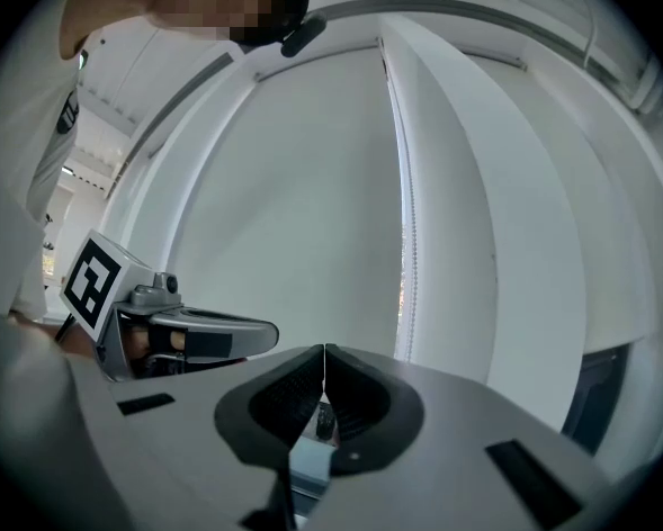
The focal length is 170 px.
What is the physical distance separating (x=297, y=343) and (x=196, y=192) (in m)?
0.641

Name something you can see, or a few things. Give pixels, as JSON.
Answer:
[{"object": "thin bead cord", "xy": [413, 253]}]

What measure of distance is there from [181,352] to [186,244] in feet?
1.768

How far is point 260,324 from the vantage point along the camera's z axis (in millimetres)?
128

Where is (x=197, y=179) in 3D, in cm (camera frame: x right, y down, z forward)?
(-53.5, -34.2, 52.5)

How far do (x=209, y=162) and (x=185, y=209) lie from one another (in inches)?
8.53

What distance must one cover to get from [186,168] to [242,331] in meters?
0.771

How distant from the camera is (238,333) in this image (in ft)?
0.363

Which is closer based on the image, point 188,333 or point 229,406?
point 229,406

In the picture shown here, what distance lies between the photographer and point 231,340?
107 mm

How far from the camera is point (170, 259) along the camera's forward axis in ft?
1.545

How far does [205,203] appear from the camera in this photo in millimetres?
472

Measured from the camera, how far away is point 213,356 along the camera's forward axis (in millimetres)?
99

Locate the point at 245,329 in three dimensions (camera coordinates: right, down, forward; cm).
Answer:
(-6.4, 4.8, 11.6)

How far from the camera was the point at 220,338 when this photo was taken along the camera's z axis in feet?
0.338

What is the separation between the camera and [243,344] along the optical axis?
0.373ft
